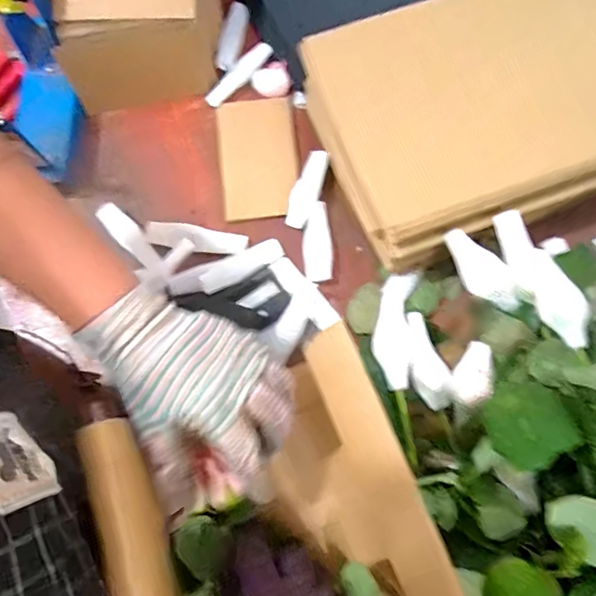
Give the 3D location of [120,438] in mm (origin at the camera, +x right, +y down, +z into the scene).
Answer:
(-106, 84, 280)

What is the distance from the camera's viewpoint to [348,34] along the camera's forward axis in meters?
0.455

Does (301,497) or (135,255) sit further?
(135,255)

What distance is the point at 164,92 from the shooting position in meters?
0.539

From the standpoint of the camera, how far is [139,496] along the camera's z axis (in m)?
0.283

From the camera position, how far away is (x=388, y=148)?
1.892 ft

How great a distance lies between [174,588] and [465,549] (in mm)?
218

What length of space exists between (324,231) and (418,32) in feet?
0.747

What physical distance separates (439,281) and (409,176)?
7.44 inches

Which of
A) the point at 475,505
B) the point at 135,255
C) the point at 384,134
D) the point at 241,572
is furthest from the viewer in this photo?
the point at 384,134

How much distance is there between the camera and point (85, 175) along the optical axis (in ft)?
1.592

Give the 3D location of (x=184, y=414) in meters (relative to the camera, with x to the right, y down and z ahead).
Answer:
(-0.067, 0.069, 0.279)

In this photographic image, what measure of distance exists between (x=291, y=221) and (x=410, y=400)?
20.5 cm

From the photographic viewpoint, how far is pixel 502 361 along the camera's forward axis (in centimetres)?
39.0

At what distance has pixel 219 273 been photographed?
1.486 feet

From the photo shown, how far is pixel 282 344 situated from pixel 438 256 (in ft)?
0.555

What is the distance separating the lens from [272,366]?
302 mm

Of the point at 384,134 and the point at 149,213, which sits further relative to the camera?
the point at 384,134

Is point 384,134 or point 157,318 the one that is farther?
point 384,134

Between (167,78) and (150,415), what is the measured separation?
1.332 ft

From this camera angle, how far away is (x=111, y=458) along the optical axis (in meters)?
0.274

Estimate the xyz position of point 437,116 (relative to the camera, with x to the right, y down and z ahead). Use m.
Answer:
(0.165, -0.215, 0.558)

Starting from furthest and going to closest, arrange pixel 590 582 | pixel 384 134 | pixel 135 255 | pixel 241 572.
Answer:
pixel 384 134, pixel 135 255, pixel 590 582, pixel 241 572
